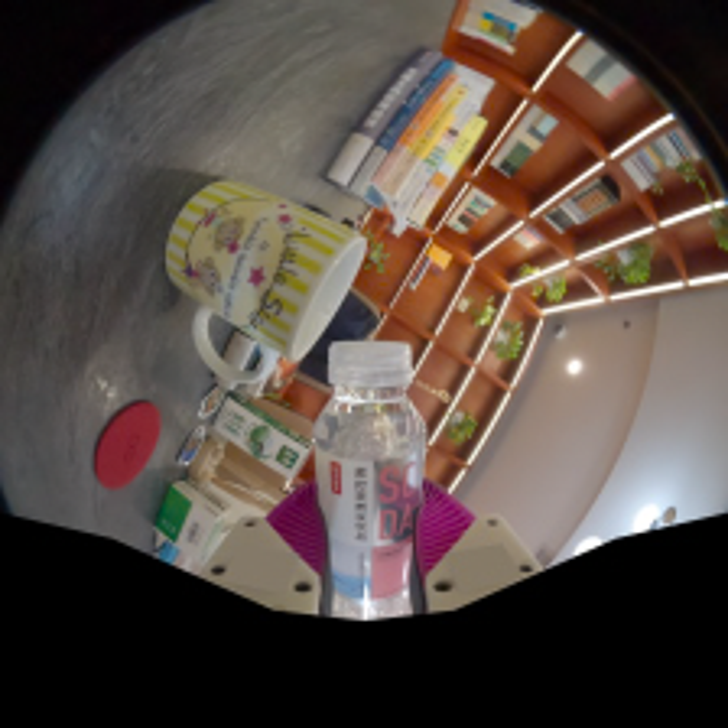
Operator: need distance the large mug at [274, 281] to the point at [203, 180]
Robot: Roughly 8 centimetres
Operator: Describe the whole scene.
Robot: A gripper with purple ridged fingers holds a clear plastic bottle near a grey surface. A yellow-and-white striped mug, a red disc, some boxes and a stack of books are on the surface. Behind them is a lit wooden bookcase with books and plants.
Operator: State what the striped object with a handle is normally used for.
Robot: It is a mug, normally used for drinking beverages such as coffee or tea.
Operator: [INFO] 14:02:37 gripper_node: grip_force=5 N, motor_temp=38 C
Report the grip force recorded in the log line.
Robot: 5 N
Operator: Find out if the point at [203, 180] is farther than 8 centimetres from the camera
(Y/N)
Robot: Y
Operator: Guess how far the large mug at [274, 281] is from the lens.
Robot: Roughly 11 centimetres
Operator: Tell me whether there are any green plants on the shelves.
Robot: Yes, there are.
